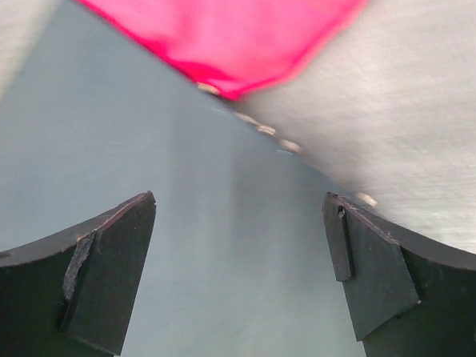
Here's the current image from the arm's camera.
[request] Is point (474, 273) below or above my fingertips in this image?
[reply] Below.
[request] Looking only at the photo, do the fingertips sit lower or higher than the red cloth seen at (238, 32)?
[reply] Lower.
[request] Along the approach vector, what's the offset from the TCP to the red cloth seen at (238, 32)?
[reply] About 0.198 m.
